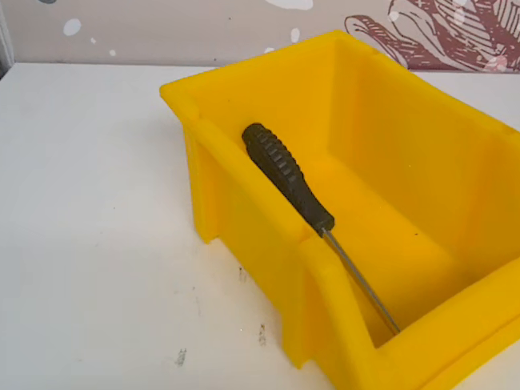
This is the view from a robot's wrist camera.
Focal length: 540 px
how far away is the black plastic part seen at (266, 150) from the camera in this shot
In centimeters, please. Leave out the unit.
30.0
